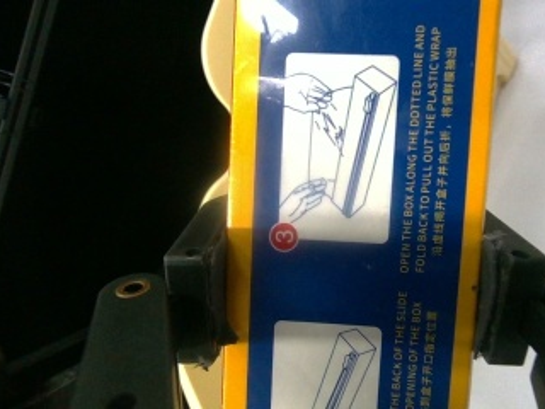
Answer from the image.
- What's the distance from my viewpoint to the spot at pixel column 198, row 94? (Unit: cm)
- It's roughly 104.2 cm from the lens.
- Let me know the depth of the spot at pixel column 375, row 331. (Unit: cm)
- Roughly 6.9 cm.
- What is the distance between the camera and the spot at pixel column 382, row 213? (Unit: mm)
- It's roughly 67 mm from the lens.
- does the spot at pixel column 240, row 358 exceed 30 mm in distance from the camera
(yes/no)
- Yes
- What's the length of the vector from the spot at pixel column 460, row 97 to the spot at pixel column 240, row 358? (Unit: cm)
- I get 6.4 cm.
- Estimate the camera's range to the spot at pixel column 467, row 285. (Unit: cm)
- 6.6 cm or so.
